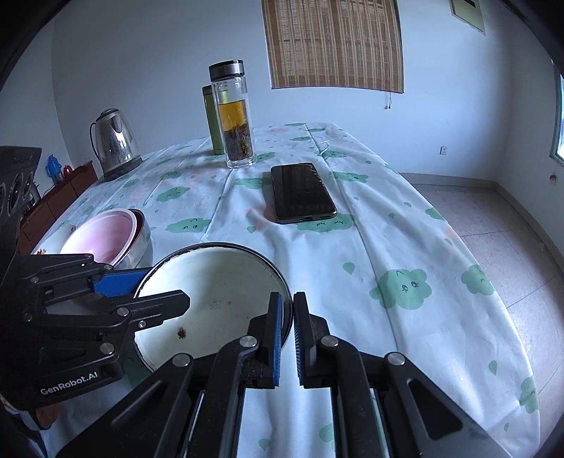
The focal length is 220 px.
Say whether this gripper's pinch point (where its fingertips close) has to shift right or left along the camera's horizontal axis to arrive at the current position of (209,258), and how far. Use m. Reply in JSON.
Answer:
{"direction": "left", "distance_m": 0.058}

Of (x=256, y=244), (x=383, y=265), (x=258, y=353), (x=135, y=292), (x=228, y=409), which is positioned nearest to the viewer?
(x=228, y=409)

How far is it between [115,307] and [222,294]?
0.087m

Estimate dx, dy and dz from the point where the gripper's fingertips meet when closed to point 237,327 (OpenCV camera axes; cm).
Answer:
(-3.6, 2.7, 2.1)

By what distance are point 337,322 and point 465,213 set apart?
2.196 meters

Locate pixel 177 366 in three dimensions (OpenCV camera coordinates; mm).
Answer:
(-37, 44, 60)

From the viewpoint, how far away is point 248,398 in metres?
0.117

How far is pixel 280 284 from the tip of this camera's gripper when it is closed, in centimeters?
1.3

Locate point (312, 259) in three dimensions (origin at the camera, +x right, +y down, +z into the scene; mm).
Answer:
(27, 16, 206)

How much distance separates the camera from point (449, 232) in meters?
0.215

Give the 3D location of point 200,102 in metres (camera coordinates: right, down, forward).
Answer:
(-0.704, -1.173, 1.433)

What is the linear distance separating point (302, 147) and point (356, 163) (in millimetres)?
150

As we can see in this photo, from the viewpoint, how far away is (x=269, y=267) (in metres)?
0.145

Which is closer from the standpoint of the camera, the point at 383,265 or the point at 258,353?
the point at 258,353

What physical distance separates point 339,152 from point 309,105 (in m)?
1.448

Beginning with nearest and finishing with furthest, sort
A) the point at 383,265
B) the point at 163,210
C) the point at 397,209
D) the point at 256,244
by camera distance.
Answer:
the point at 383,265, the point at 256,244, the point at 397,209, the point at 163,210

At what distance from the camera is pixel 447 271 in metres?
0.174

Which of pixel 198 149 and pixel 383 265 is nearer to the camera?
pixel 383 265

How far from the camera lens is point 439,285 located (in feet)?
0.541

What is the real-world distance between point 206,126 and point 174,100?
40.1 cm

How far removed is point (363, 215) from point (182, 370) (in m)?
0.245

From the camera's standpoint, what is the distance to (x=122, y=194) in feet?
1.331

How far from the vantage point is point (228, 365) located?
64 millimetres

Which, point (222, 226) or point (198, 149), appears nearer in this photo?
point (222, 226)

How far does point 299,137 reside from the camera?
0.545 m

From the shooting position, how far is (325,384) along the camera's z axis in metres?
0.067

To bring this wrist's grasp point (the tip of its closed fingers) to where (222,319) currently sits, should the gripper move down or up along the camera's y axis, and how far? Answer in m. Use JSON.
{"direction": "down", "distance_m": 0.023}
